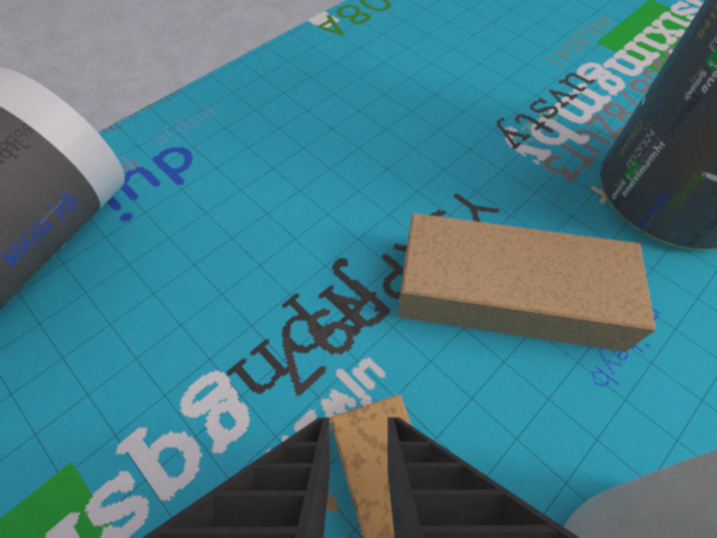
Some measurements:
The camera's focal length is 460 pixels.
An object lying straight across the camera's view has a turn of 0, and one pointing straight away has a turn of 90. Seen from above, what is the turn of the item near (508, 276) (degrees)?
9 degrees

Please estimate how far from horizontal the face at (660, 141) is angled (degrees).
90 degrees

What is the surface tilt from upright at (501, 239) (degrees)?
90 degrees

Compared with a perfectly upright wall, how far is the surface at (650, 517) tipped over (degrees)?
2 degrees

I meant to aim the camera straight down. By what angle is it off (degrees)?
31 degrees

